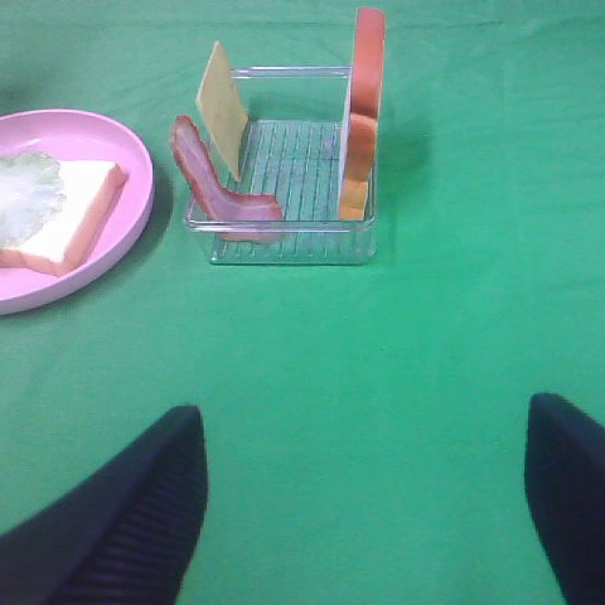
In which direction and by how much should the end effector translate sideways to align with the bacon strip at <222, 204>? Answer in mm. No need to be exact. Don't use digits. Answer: left ninety-four millimetres
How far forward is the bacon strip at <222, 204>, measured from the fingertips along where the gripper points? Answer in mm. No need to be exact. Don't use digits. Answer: three hundred fifty-nine millimetres
